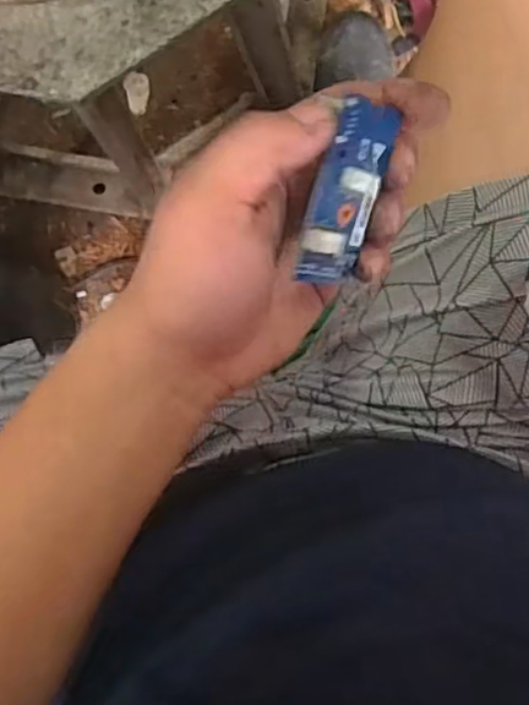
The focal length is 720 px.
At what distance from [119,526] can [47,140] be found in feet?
2.176

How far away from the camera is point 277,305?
27.3 cm

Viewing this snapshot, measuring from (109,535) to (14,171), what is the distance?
24.27 inches

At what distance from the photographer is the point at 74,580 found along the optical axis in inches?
11.45

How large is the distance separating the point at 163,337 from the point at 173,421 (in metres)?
0.039

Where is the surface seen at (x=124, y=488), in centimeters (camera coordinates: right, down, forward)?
(-5.0, 4.9, 27.7)

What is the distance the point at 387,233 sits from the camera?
0.880 feet

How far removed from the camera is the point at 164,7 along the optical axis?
47.8cm

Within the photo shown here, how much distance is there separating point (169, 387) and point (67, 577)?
0.085 metres

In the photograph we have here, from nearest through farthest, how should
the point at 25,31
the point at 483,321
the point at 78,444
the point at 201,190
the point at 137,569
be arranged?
the point at 201,190, the point at 78,444, the point at 137,569, the point at 483,321, the point at 25,31

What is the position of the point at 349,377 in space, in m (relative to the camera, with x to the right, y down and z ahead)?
(0.054, 0.015, 0.456)

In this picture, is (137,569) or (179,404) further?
(137,569)

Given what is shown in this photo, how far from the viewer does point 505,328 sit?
0.383 m

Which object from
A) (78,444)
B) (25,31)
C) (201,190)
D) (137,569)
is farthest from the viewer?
(25,31)

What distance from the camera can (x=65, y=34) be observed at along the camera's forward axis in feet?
1.565

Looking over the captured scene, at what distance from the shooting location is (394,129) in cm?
25.5

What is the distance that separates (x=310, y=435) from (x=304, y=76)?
542mm

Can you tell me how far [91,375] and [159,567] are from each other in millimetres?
126

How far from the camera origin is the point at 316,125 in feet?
0.754

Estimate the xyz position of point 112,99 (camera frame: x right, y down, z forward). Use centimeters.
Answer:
(-12.1, -20.3, 57.0)

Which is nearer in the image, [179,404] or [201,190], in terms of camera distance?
[201,190]

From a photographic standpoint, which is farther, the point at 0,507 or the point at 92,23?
the point at 92,23

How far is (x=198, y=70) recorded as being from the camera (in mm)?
824
